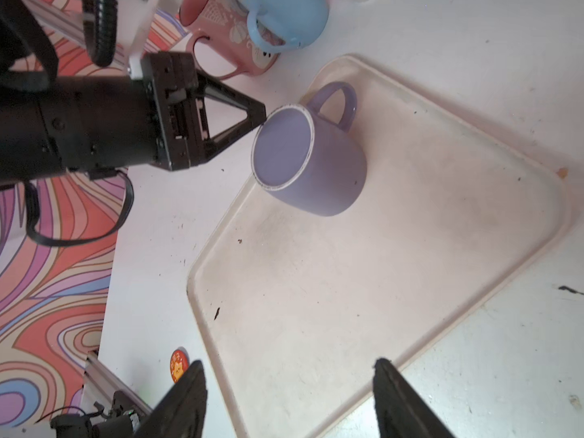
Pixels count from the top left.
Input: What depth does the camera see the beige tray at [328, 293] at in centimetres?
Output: 28.0 cm
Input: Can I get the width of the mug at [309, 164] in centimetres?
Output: 10.4 cm
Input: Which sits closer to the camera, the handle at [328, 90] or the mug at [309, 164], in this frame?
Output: the mug
